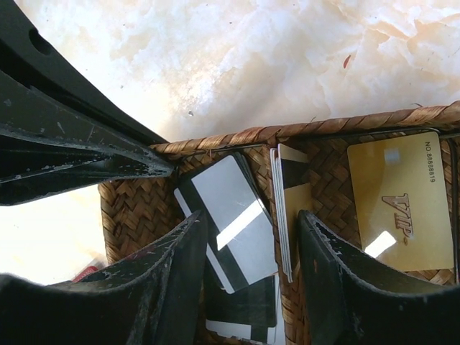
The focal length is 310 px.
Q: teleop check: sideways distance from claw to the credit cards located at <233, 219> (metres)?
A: left 0.015 m
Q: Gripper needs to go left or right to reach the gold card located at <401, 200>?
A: right
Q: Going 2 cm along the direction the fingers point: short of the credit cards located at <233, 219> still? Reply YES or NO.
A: YES
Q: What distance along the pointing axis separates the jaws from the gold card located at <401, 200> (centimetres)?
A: 3.2 cm
